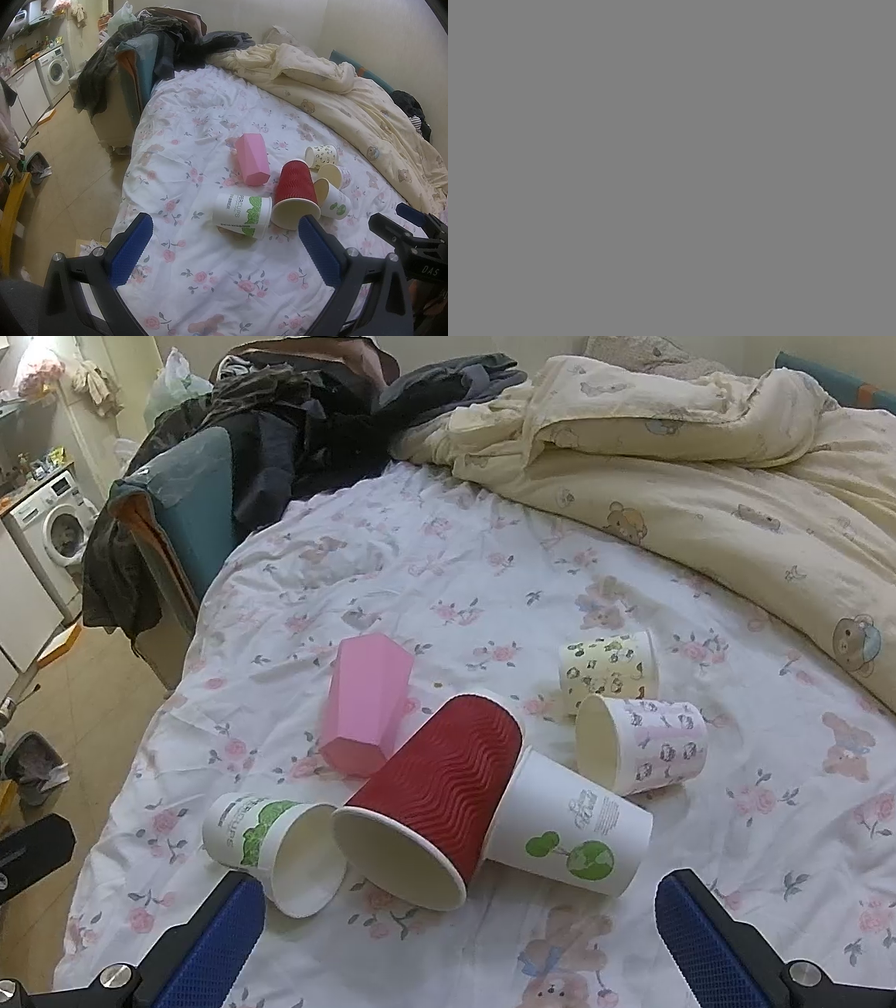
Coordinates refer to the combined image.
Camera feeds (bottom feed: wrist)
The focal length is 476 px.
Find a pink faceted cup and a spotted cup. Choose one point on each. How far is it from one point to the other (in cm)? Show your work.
Pink faceted cup: at (365, 705), depth ≈ 33.3 cm
Spotted cup: at (608, 672), depth ≈ 31.8 cm
Difference across the image ≈ 17.2 cm
Depth difference = 33.3 - 31.8 = 1.5 cm
Straight-line distance = √(difference across the image² + depth difference²) = √(17.2² + 1.5²) = 17.3 cm
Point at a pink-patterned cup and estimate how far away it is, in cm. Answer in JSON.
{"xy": [641, 745], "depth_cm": 26.2}
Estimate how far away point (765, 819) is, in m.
0.26
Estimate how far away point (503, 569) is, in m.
0.51
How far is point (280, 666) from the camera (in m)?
0.43
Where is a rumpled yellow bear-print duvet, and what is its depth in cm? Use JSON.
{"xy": [826, 497], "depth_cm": 41.4}
